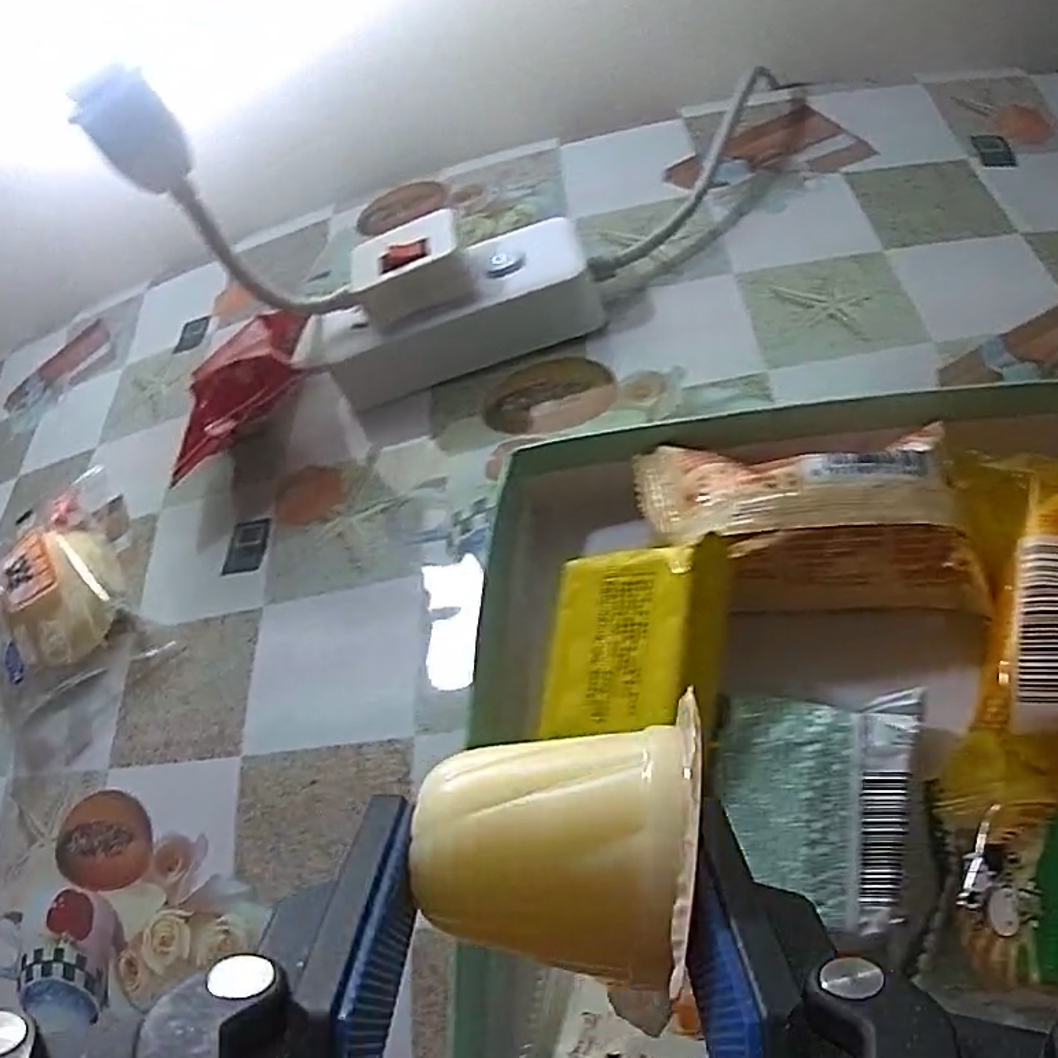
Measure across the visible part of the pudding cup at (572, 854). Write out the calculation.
Actual span ≈ 3.6 cm
Endpoints: (411, 845), (695, 862)
Span in pixels = √((695 − 411)² + (862 − 845)²) = 285 px
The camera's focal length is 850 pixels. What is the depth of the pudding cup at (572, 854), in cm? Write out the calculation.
Depth = focal length × actual span ÷ span in pixels = 850 × 3.6 ÷ 285 = 10.7 cm
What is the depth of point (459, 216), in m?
0.400
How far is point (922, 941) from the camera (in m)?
0.182
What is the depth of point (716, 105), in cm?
38.7
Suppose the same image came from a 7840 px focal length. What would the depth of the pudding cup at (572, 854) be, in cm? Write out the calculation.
Depth = focal length × actual span ÷ span in pixels = 7840 × 3.6 ÷ 285 = 99.0 cm
